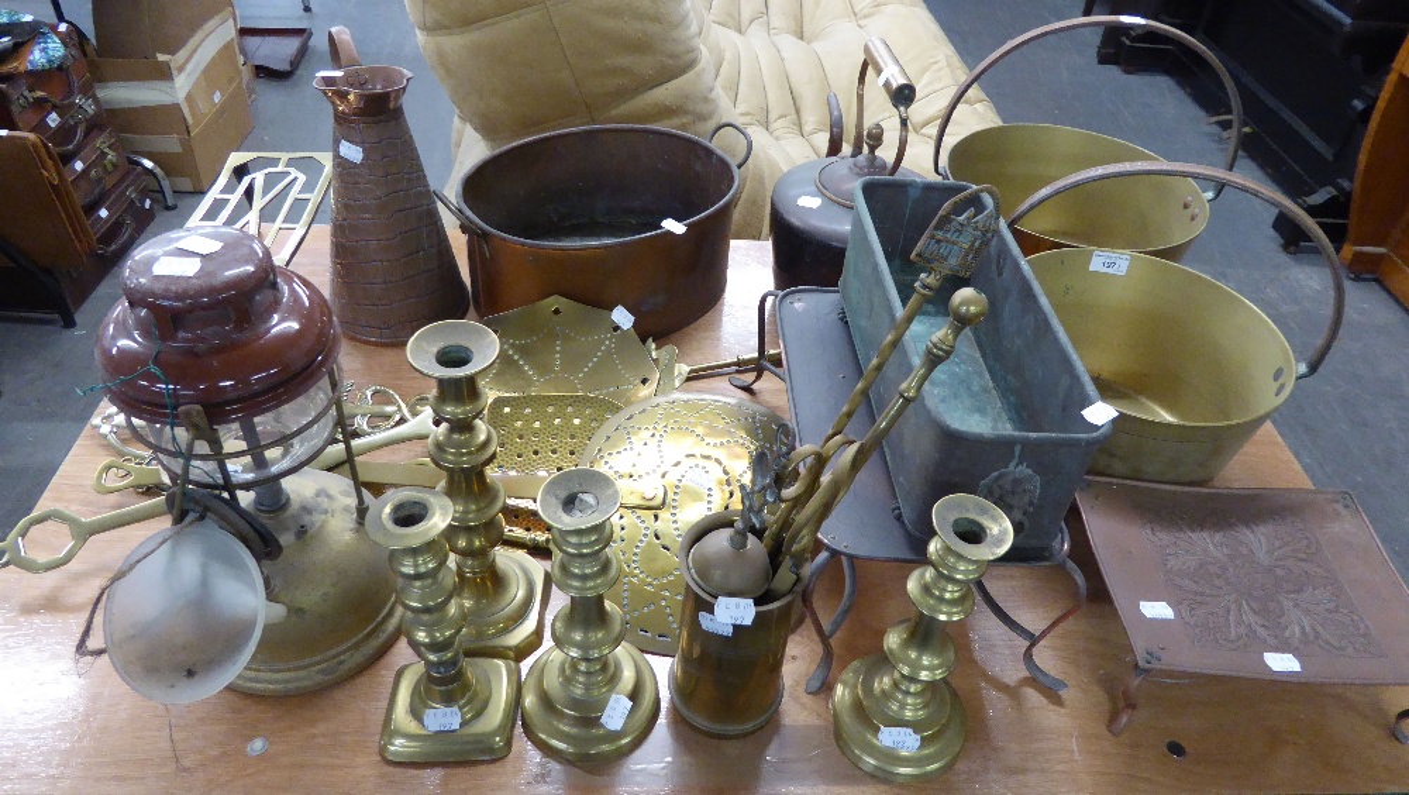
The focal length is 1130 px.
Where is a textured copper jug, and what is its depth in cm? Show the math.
Position in the image: (383, 209)
Edges: (344, 28), (403, 341)
Size in the image = √((403 - 344)² + (341 - 28)²) = 319 px
True size ≈ 29.3 cm
Depth = focal length × true size / size in the image = 1130 × 29.3 / 319 = 103.8 cm
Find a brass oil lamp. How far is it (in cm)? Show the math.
Position in the image: (254, 439)
Edges: (174, 231), (347, 675)
Size in the image = √((347 - 174)² + (675 - 231)²) = 477 px
True size ≈ 30.8 cm
Depth = focal length × true size / size in the image = 1130 × 30.8 / 477 = 73.0 cm
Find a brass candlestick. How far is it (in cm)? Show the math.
Position in the image: (476, 495)
Edges: (445, 320), (510, 658)
Size in the image = √((510 - 445)² + (658 - 320)²) = 344 px
True size ≈ 24.5 cm
Depth = focal length × true size / size in the image = 1130 × 24.5 / 344 = 80.5 cm
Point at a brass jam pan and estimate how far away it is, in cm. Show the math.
Position in the image: (1174, 344)
Edges: (1089, 169), (1230, 457)
Size in the image = √((1230 - 1089)² + (457 - 169)²) = 321 px
True size ≈ 29.1 cm
Depth = focal length × true size / size in the image = 1130 × 29.1 / 321 = 102.4 cm
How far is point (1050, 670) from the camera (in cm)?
86.2
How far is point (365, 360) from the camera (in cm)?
109.1
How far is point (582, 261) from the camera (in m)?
1.035
